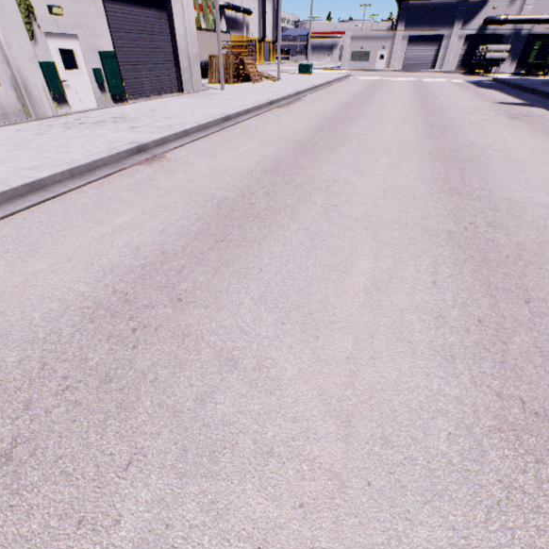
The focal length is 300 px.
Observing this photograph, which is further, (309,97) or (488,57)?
(488,57)

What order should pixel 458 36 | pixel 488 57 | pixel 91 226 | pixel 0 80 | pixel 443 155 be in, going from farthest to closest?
pixel 458 36
pixel 488 57
pixel 0 80
pixel 443 155
pixel 91 226

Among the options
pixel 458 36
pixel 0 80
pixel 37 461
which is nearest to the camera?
pixel 37 461

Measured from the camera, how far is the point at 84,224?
4.66 meters

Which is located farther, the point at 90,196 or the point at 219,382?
the point at 90,196

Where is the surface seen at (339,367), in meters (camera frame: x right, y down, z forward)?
(0.55, 0.80, 2.56)

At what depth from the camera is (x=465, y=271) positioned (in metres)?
3.78

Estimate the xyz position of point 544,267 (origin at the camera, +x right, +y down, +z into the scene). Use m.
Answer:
(3.42, -0.08, 3.88)

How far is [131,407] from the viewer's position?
7.28 feet

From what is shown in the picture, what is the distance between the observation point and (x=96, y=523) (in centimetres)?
165

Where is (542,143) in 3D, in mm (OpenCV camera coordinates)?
(8200, -3981, 9492)

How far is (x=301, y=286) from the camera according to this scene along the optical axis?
347cm

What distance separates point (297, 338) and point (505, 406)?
1.68 m

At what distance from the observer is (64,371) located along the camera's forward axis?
2.47 metres

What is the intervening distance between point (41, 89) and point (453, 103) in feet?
64.7

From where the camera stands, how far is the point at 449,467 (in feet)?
6.36

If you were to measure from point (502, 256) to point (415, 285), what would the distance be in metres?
1.56

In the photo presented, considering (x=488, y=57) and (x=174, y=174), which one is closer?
(x=174, y=174)

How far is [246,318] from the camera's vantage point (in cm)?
302

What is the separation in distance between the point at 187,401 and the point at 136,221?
11.3 ft

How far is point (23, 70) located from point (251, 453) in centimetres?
1429

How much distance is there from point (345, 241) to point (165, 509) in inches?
142

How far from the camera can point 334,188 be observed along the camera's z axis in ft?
20.0
